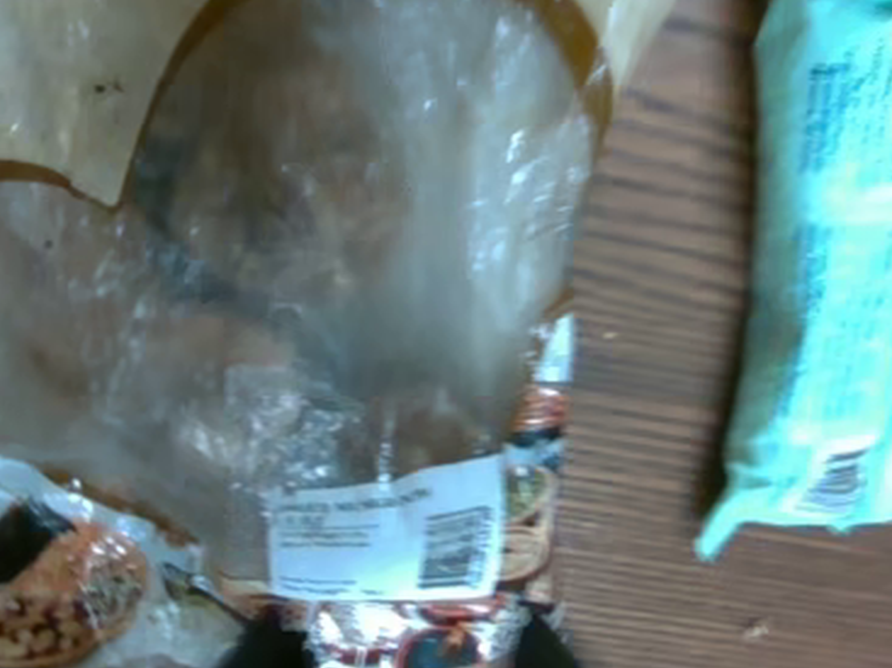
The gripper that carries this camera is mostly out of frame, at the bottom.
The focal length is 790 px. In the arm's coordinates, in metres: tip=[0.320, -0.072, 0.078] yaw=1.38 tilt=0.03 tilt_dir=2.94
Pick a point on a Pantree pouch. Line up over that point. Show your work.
Pantree pouch: at (251, 127)
Going straight down, the gripper lands at: (378, 416)
Error right in the picture ≈ -0.020 m
Error up in the picture ≈ 0.053 m
Picture right, in the arm's axes = (cos(yaw), sin(yaw)) = (cos(1.38), sin(1.38)) = (0.190, 0.982)
Picture up, in the arm's axes = (-sin(yaw), cos(yaw)) = (-0.982, 0.190)
Move = error right × picture right + error up × picture up = -0.020 × (0.190, 0.982) + 0.053 × (-0.982, 0.190) = (-0.056, -0.010) m
Goal = tip + move = (0.320, -0.072) + (-0.056, -0.010) = (0.264, -0.082) m
Distance to move = √((-0.056)² + (-0.010)²) = 0.057 m
Lined up to begin with (within 0.02 m)? 0.057 ≥ 0.02, so no
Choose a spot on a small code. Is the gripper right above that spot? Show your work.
Small code: at (458, 528)
Going straight down, the gripper lands at: (378, 416)
Error right in the picture ≈ 0.017 m
Error up in the picture ≈ -0.029 m
Picture right, in the arm's axes = (cos(yaw), sin(yaw)) = (cos(1.38), sin(1.38)) = (0.190, 0.982)
Picture up, in the arm's axes = (-sin(yaw), cos(yaw)) = (-0.982, 0.190)
Move = error right × picture right + error up × picture up = 0.017 × (0.190, 0.982) + (-0.029) × (-0.982, 0.190) = (0.032, 0.011) m
Goal = tip + move = (0.320, -0.072) + (0.032, 0.011) = (0.352, -0.061) m
Distance to move = √(0.032² + 0.011²) = 0.034 m
Lined up (within 0.02 m)? 0.034 ≥ 0.02, so no
